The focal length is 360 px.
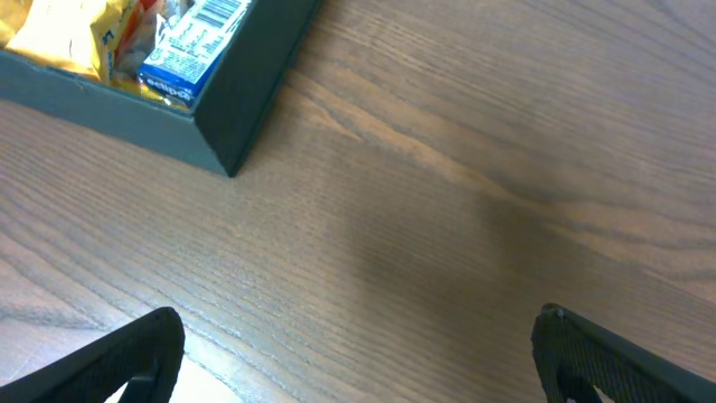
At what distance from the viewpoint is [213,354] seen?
0.693 feet

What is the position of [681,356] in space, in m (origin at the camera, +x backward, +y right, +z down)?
(-0.234, 0.213, 0.102)

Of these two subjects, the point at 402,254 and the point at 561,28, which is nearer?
the point at 402,254

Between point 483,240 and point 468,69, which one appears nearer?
point 483,240

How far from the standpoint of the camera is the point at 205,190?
0.24m

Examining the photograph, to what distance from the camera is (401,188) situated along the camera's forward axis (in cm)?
25.4

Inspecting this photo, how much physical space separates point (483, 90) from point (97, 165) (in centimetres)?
28.5

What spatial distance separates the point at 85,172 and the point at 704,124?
46.9 centimetres

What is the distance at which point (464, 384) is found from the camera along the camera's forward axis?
21.8 centimetres

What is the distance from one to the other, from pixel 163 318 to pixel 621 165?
31.9 cm

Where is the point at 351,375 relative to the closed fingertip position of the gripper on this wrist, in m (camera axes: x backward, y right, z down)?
(-0.119, -0.001, 0.069)

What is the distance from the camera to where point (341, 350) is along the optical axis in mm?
218

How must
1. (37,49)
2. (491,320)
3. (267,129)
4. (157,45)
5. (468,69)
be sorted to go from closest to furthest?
1. (37,49)
2. (157,45)
3. (491,320)
4. (267,129)
5. (468,69)

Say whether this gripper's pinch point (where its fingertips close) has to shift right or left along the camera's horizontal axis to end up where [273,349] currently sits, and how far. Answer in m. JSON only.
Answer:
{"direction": "left", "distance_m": 0.048}

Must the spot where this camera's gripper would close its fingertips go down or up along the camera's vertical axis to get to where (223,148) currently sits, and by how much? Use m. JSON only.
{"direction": "up", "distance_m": 0.065}

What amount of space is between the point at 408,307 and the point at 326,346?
56mm

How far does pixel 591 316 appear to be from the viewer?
9.34 inches

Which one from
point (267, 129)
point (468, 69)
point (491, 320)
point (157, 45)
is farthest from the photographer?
point (468, 69)

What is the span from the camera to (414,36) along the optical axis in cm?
29.7

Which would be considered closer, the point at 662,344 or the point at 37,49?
the point at 37,49

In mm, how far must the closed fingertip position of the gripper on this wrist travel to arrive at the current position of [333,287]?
136

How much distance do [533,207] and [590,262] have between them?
5.3cm

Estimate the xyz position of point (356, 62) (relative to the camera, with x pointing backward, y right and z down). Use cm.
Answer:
(-28.4, 0.1, -10.8)

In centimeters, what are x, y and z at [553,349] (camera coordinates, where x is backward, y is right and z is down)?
(-8.5, 4.7, 3.6)

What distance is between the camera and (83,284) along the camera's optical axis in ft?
0.71

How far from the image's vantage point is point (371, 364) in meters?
0.22
